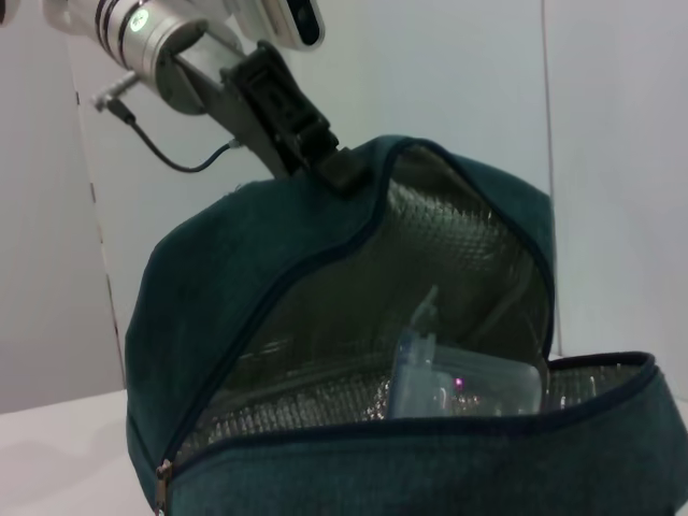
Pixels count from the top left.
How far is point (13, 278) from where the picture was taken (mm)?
Around 1305 millimeters

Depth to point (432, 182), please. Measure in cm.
Around 30.0 centimeters

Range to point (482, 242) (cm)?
Around 31.1 centimeters

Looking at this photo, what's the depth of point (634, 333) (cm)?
Around 54.7 centimeters

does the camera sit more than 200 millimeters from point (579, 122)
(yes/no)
Yes

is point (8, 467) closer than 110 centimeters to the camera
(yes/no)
Yes

